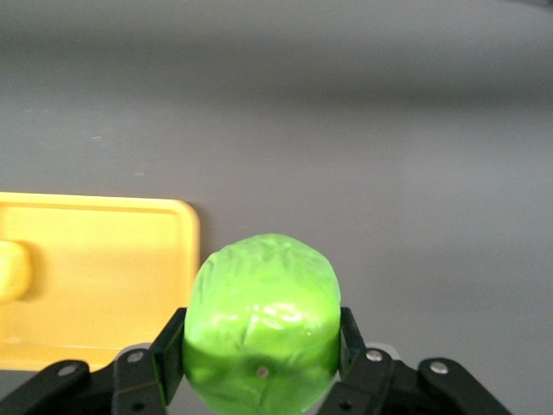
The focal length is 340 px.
Quick one: depth of the spot at pixel column 104, row 146?
[a] 214 centimetres
[b] 102 centimetres
[c] 49 centimetres

c

Does the spot at pixel column 347, row 250 lie farther from the camera than the spot at pixel column 238, row 253?
[a] Yes
[b] No

a

Work out how far the spot at pixel column 163, row 101 is from the camera's viewpoint.
[a] 48 centimetres
[b] 74 centimetres

a

